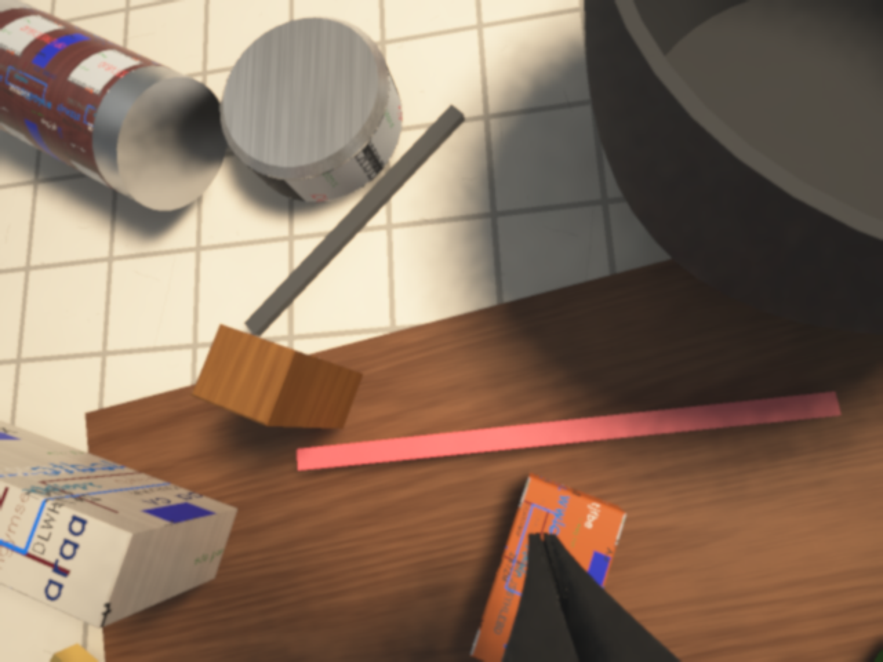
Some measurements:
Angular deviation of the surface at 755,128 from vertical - 90°
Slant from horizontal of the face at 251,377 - 0°
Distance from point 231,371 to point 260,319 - 9 centimeters
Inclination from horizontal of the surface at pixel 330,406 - 90°
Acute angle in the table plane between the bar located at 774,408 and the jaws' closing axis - 6°
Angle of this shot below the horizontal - 75°
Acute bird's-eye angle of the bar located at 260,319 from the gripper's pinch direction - 46°
